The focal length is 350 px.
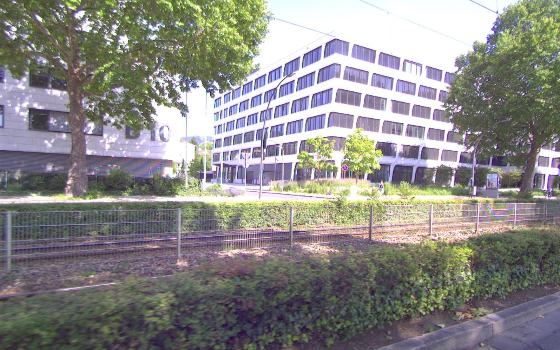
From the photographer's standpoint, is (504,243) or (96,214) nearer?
(504,243)

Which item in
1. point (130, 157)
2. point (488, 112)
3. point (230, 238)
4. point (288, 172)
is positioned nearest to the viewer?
point (230, 238)

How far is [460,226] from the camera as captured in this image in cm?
1153

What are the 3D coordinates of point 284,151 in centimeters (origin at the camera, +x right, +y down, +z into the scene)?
(86, -414, 6336)

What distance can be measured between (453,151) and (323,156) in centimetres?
3183

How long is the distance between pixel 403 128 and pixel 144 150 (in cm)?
4626

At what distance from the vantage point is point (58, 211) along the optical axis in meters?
7.85

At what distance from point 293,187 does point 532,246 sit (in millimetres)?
36864

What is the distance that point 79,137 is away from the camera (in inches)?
720

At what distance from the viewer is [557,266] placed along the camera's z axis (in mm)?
5670

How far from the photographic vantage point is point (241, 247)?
7.07 meters

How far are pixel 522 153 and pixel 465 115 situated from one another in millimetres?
8507

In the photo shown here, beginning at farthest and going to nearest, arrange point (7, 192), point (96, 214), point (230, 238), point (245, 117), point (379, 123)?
1. point (245, 117)
2. point (379, 123)
3. point (7, 192)
4. point (96, 214)
5. point (230, 238)

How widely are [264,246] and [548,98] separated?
4414 centimetres

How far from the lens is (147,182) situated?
78.3ft

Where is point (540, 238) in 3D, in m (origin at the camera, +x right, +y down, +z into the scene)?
(3.98, 0.94, 5.48)

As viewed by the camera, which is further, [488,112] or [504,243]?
[488,112]

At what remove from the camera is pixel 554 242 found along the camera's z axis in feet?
18.5

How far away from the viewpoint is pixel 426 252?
3960 mm

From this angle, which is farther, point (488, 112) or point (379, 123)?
point (379, 123)

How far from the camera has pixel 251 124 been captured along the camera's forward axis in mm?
74211

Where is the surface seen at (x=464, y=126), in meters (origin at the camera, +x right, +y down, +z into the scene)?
(23.71, -5.92, 46.06)

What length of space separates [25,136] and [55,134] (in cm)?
206
